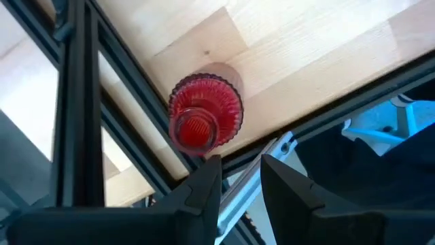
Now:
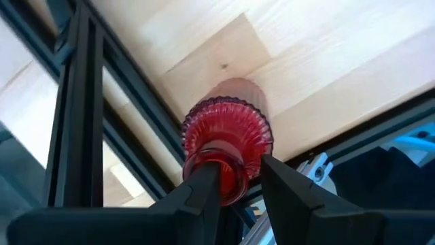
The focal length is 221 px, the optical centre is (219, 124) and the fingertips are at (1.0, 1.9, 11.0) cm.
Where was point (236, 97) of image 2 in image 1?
[215, 74]
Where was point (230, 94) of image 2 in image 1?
[210, 72]
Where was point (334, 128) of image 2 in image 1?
[299, 110]
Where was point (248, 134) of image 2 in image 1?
[224, 105]
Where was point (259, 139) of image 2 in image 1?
[233, 110]
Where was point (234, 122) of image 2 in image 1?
[213, 94]
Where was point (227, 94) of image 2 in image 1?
[207, 72]
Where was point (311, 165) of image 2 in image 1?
[278, 141]
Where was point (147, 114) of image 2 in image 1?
[137, 94]
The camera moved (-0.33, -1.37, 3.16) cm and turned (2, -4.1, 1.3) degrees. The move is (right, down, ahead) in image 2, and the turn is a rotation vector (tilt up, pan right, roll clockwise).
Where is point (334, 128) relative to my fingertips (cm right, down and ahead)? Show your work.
In image 1: (299, 110)
Lens distortion: small
With the camera's turn undone = (299, 110) rotated by (-2, 4.1, -1.3) degrees = (317, 115)
Parallax in x = 317 - 334 = -17 px
Pixels from centre = 317 - 219 = 98 px
Depth = (focal length * move right - pixels from centre * move ahead) / parallax = (221 * (-0.33) - 98 * 3.16) / (-17) = (-72.93 - 309.68) / (-17) = -382.61 / (-17) = 22.5 cm
Right of the camera = (x - centre x) * depth / focal length = (334 - 219) * 22.5 / 221 = 11.7 cm
Down from the camera = (y - centre y) * depth / focal length = (128 - 124) * 22.5 / 221 = 0.4 cm
From the fingertips = (right, down, depth) - fingertips = (11.7, 0.4, 22.5) - (1.0, 1.9, 11.0) = (10.7, -1.5, 11.5) cm
Between the fingers? no
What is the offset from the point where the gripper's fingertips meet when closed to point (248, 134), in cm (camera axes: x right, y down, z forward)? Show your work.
In image 1: (224, 105)
Lens distortion: small
With the camera's turn undone = (224, 105) rotated by (-2, 4.1, -1.3) degrees = (239, 112)
Parallax in y = 112 - 134 = -22 px
Pixels from centre = 112 - 124 = -12 px
Depth = (focal length * move down - pixels from centre * move ahead) / parallax = (221 * (-1.37) - (-12) * 3.16) / (-22) = (-302.77 - (-37.92)) / (-22) = -264.85 / (-22) = 12.0 cm
Right of the camera = (x - centre x) * depth / focal length = (248 - 219) * 12.0 / 221 = 1.6 cm
Down from the camera = (y - centre y) * depth / focal length = (134 - 124) * 12.0 / 221 = 0.5 cm
From the fingertips = (right, down, depth) - fingertips = (1.6, 0.5, 12.0) - (1.0, 1.9, 11.0) = (0.6, -1.4, 1.0) cm
Between the fingers? maybe
